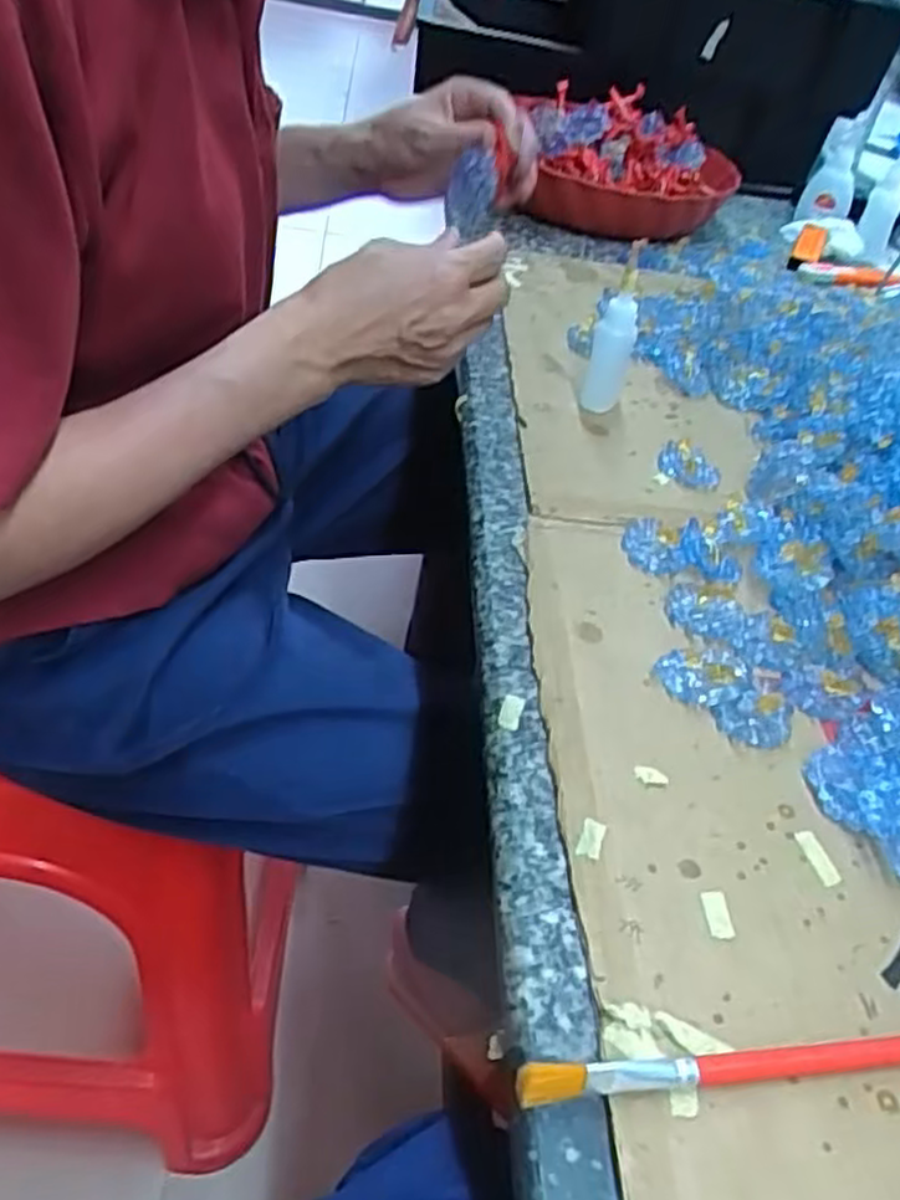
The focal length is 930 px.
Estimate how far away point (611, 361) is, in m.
0.507
